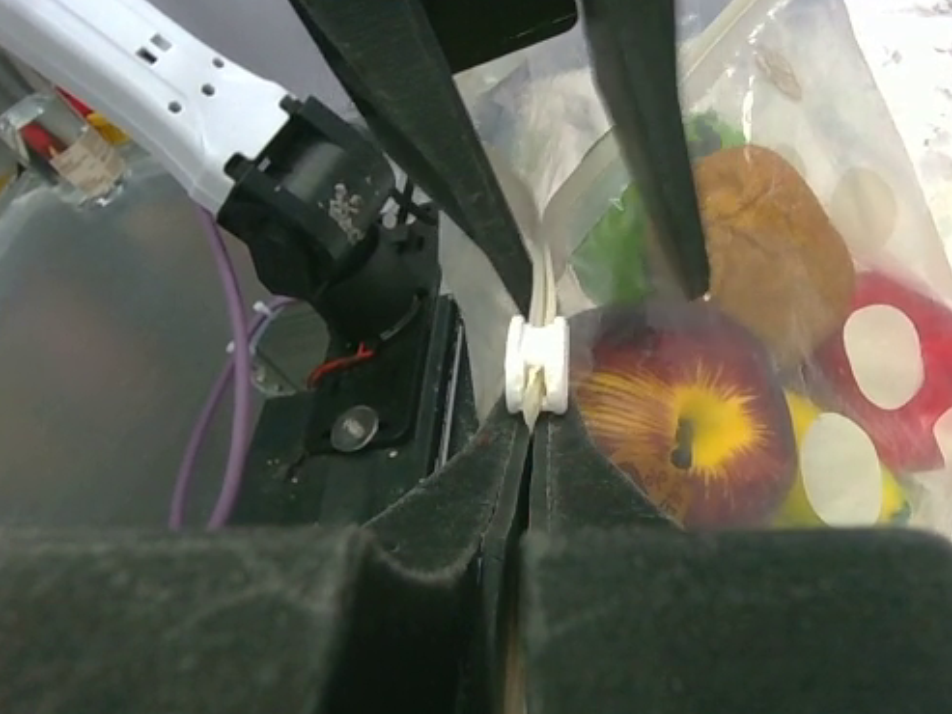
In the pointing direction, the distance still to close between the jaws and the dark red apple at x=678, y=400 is 1.1 centimeters.
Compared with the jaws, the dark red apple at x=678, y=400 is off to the right.
